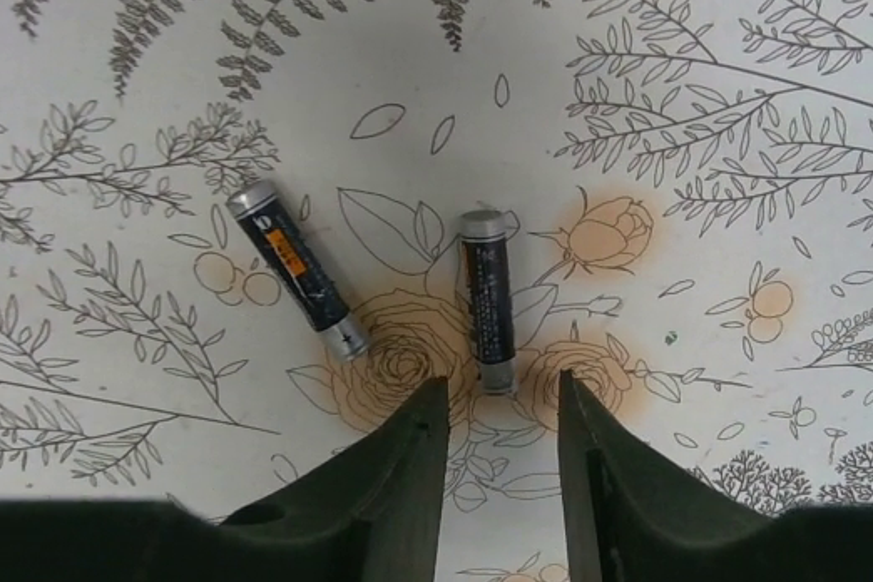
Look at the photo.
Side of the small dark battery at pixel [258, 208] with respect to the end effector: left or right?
Left
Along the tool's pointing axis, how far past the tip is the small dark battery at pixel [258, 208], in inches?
About 0.7 inches
